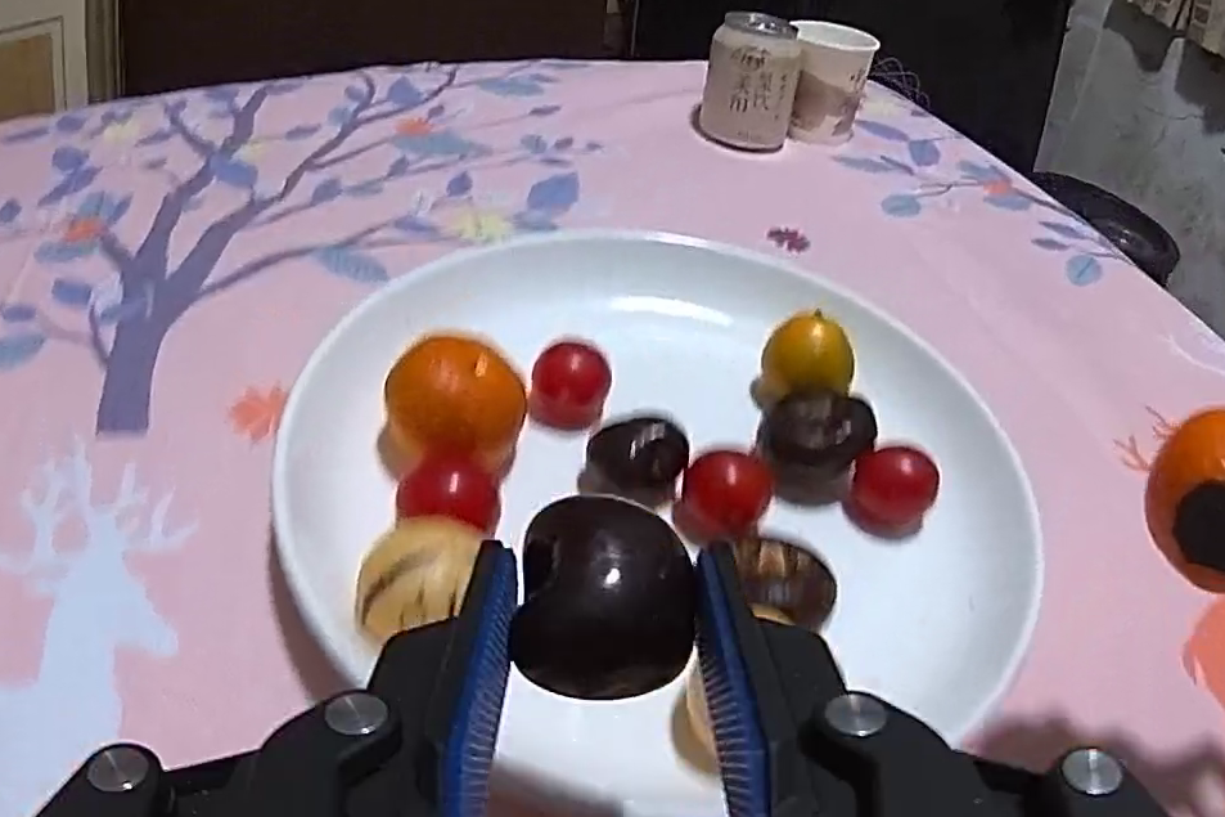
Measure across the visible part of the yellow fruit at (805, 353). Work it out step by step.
Real size: about 3.7 cm
Opposite edges: (761, 357), (853, 349)
Size in pixels = sqrt((853 - 761)^2 + (357 - 349)^2) = 92 px
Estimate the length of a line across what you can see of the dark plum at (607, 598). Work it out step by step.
Real size: about 3.2 cm
Opposite edges: (595, 702), (620, 497)
Size in pixels = sqrt((620 - 595)^2 + (702 - 497)^2) = 207 px
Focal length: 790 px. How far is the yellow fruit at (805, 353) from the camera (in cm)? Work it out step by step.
Depth = focal length * real size / size in pixels = 790 * 3.7 / 92 = 31.8 cm
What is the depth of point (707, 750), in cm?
19.6
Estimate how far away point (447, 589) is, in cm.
19.3
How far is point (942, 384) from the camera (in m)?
0.303
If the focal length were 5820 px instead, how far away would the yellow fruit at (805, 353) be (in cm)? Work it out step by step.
Depth = focal length * real size / size in pixels = 5820 * 3.7 / 92 = 234.1 cm
